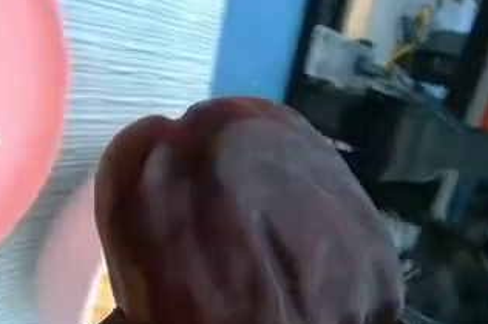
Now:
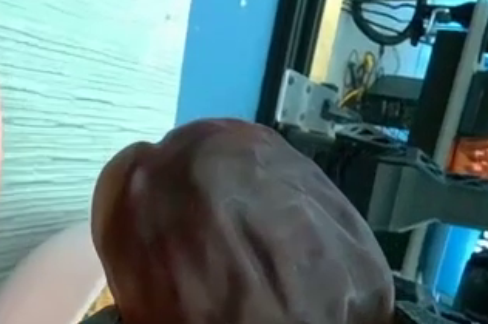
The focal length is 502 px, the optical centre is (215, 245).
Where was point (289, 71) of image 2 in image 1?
[322, 27]
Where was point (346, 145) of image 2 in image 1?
[374, 99]
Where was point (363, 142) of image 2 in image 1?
[389, 97]
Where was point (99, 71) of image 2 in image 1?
[148, 26]
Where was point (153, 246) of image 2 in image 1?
moved
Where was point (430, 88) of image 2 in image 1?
[471, 46]
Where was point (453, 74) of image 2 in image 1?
out of view
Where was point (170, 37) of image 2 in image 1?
out of view
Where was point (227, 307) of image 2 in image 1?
moved
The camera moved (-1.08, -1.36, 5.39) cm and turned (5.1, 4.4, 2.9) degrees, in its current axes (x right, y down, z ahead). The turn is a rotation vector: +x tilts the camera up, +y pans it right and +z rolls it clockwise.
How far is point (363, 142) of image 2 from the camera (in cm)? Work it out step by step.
Match in image 1: (389, 97)
Lens distortion: small
With the camera's turn undone = (389, 97) rotated by (-5.1, -4.4, -2.9) degrees = (337, 140)
Parallax in x = 337 - 363 = -26 px
Pixels from centre = 337 - 215 = 122 px
Depth = (focal length × move right - pixels from centre × move ahead) / parallax = (502 × (-1.08) - 122 × 5.39) / (-26) = (-542.16 - 657.58) / (-26) = -1199.74 / (-26) = 46.1 cm
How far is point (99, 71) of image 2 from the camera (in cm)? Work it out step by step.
Match in image 1: (148, 26)
Lens distortion: small
With the camera's turn undone = (148, 26) rotated by (-5.1, -4.4, -2.9) degrees = (101, 79)
Parallax in y = 79 - 71 = 8 px, too small to triangulate
Estimated depth ≈ 29.5 cm
